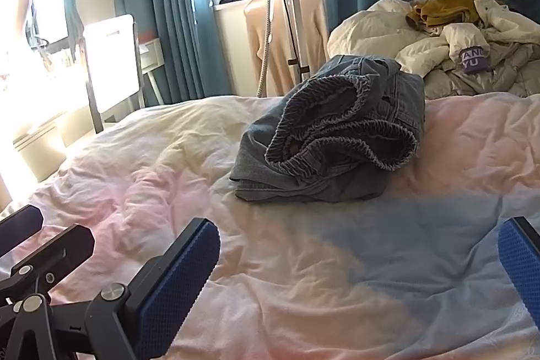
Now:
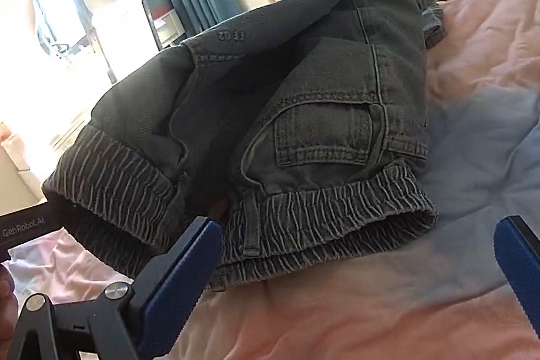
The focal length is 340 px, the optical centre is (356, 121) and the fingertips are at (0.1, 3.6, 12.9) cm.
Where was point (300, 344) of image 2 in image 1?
out of view
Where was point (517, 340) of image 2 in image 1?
out of view
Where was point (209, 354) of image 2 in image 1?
out of view
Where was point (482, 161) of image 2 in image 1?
[449, 251]
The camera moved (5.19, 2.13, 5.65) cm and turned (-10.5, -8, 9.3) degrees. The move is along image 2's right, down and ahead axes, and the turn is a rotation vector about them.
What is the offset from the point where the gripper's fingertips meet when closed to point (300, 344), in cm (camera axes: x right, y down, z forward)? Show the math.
In image 1: out of view, so can't triangulate
Depth ≈ 17.9 cm
Right of the camera ≈ -3.6 cm
Down from the camera ≈ 14.1 cm
From the fingertips = (right, down, depth) - fingertips = (-3.6, 14.1, 17.9) - (0.1, 3.6, 12.9) = (-3.7, 10.5, 5.0) cm
Between the fingers? no
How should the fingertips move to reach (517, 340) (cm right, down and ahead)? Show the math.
In image 1: out of view, so can't triangulate
Depth ≈ 14.5 cm
Right of the camera ≈ 9.1 cm
Down from the camera ≈ 12.3 cm
From the fingertips = (right, down, depth) - fingertips = (9.1, 12.3, 14.5) - (0.1, 3.6, 12.9) = (9.0, 8.7, 1.6) cm
Between the fingers? no
